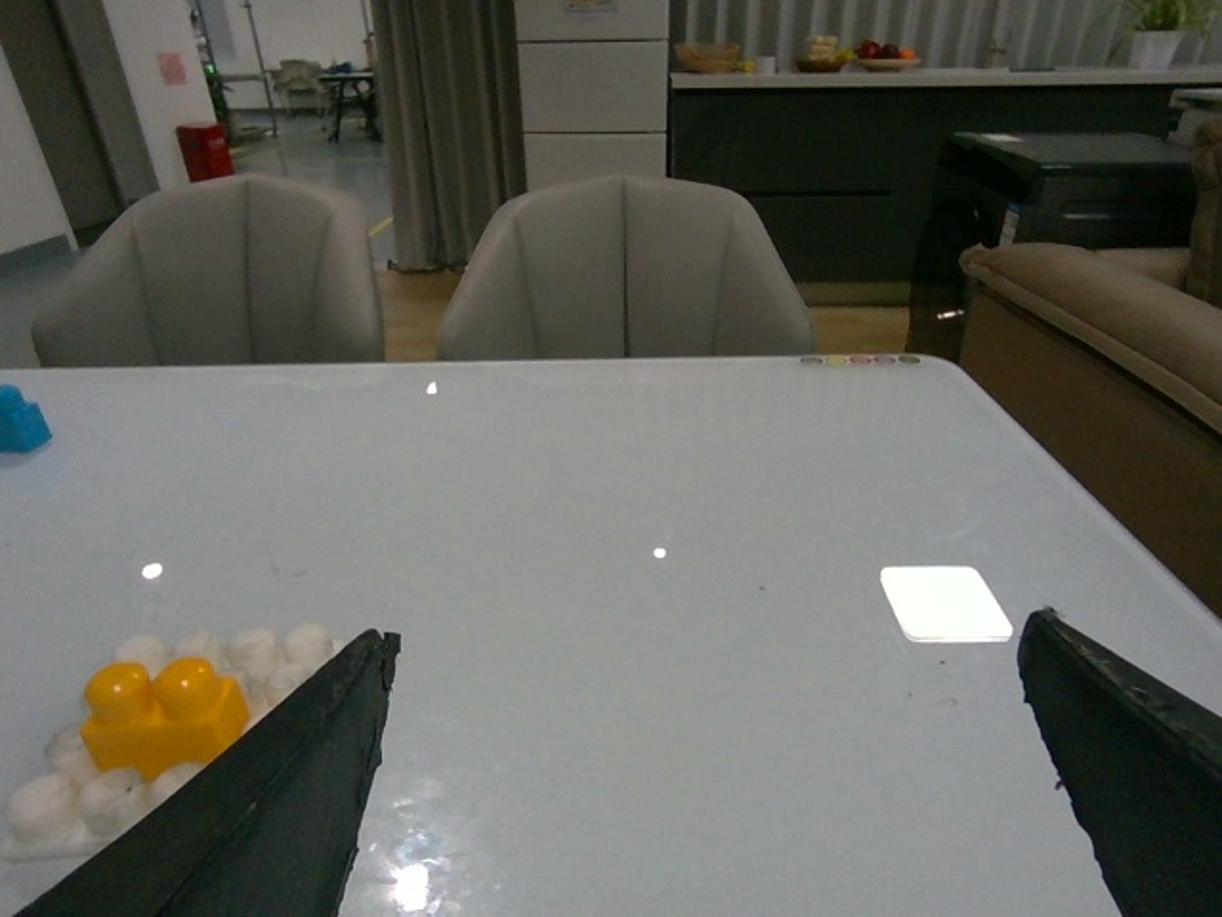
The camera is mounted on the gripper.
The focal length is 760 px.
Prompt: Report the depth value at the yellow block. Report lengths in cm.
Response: about 36.5 cm

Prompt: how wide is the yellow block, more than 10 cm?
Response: no

